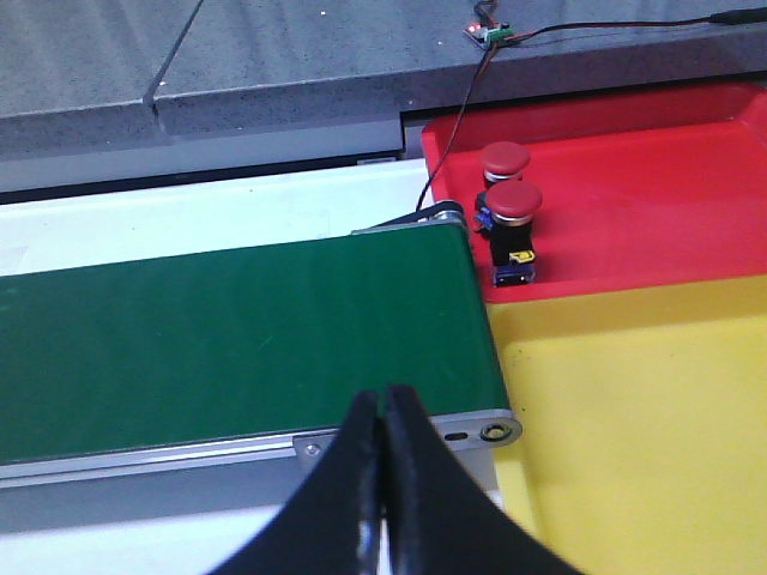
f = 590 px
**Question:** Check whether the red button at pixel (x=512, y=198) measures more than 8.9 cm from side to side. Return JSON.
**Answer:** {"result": false}

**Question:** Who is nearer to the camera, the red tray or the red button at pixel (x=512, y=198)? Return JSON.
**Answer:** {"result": "red button"}

